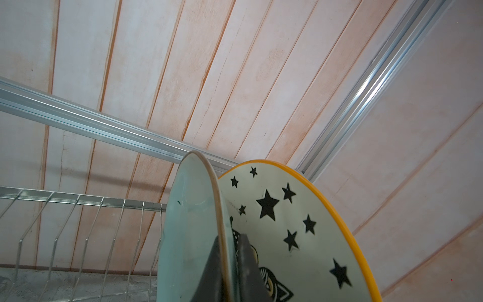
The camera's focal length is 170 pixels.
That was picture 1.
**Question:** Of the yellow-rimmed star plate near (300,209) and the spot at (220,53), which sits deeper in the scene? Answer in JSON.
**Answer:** {"result": "spot at (220,53)"}

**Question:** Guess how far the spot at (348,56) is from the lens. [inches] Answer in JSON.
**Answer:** {"result_in": 12.2}

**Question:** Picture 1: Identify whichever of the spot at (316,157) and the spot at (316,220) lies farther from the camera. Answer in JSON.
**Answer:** {"result": "spot at (316,157)"}

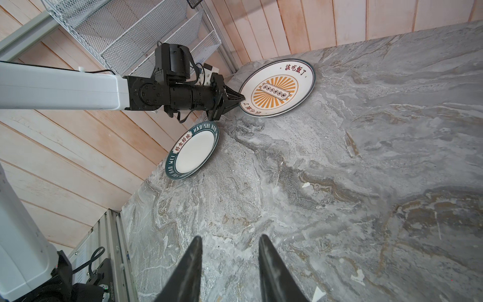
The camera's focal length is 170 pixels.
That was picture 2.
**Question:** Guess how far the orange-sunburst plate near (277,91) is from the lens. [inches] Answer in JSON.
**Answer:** {"result_in": 18.0}

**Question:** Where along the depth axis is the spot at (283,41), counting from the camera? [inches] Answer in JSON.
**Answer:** {"result_in": 21.1}

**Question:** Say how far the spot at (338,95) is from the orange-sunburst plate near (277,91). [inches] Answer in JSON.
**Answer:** {"result_in": 6.1}

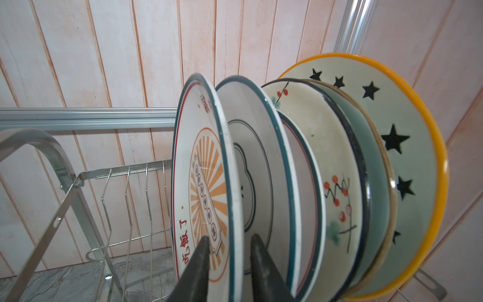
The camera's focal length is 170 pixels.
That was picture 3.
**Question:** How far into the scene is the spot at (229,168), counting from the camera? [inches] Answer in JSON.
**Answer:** {"result_in": 2.6}

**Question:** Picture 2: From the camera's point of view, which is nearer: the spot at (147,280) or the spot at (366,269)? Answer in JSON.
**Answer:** {"result": "spot at (366,269)"}

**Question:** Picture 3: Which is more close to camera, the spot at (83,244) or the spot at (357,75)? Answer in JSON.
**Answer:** {"result": "spot at (357,75)"}

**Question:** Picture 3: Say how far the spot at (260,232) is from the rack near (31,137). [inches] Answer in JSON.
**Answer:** {"result_in": 8.5}

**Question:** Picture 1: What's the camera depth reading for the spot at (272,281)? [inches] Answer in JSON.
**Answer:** {"result_in": 5.2}

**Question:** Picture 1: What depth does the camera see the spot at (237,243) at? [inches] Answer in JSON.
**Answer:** {"result_in": 3.3}

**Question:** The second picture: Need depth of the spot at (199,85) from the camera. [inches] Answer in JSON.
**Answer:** {"result_in": 15.8}

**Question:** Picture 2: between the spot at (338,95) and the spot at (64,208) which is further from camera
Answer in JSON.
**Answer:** {"result": "spot at (64,208)"}

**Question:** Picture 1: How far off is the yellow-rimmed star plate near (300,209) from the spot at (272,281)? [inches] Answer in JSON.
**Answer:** {"result_in": 2.3}

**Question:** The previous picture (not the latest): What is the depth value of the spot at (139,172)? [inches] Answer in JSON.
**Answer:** {"result_in": 25.2}

